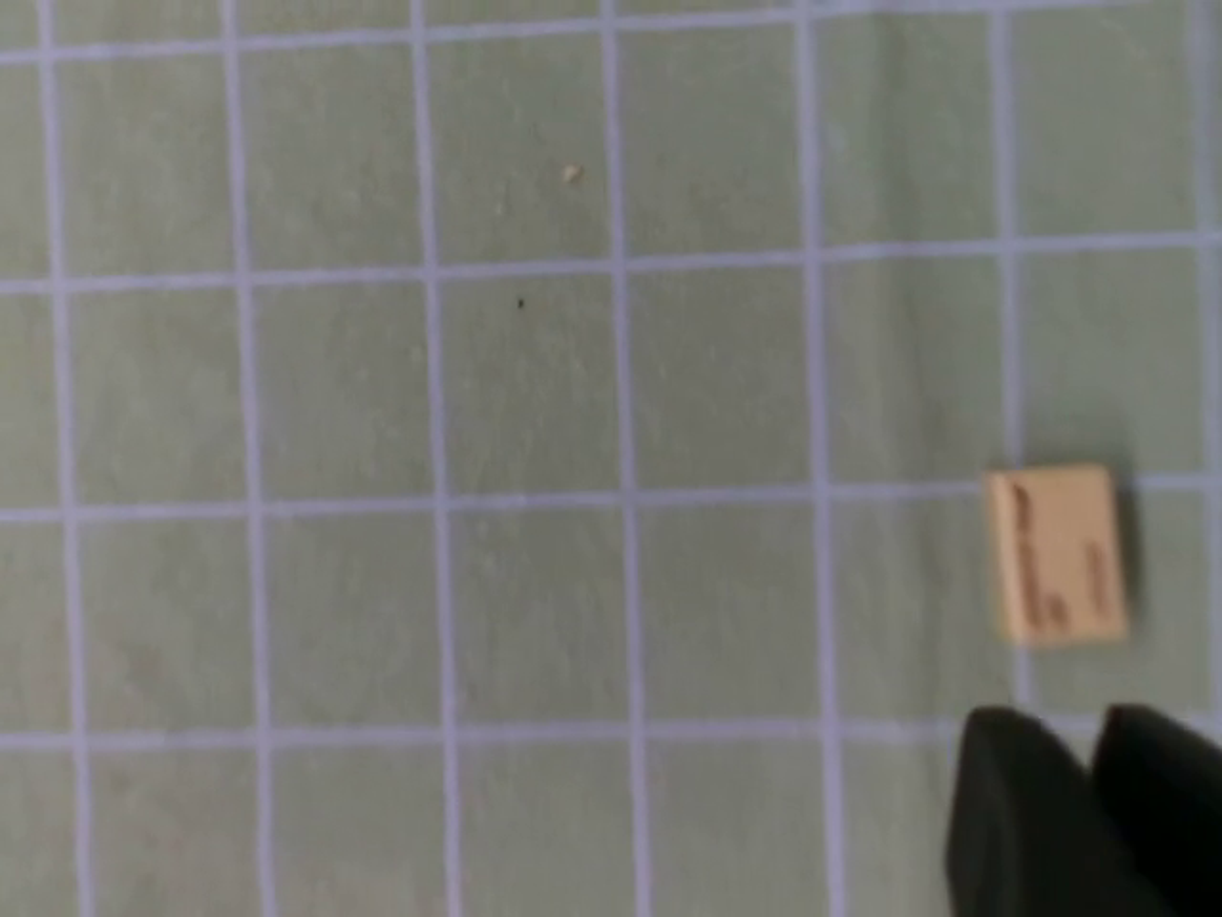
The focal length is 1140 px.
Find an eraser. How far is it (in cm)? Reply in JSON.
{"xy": [1051, 514], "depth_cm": 25.9}
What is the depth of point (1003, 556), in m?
0.260
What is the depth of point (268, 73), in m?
0.263
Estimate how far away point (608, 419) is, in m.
0.261
